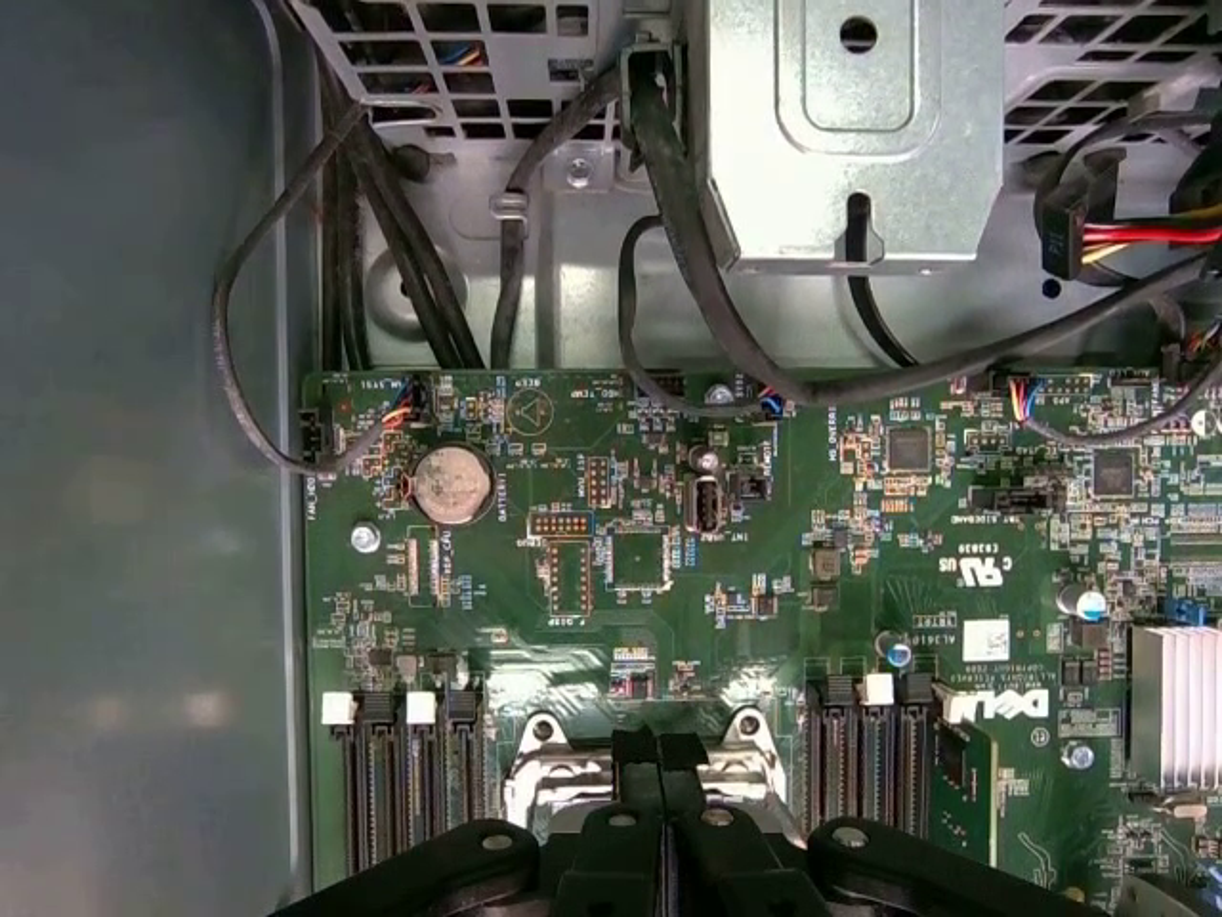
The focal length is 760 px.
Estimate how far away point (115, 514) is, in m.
0.122
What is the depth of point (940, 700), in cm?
19.3
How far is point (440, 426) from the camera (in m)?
0.200
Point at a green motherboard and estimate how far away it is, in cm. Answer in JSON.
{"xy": [583, 554], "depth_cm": 20.3}
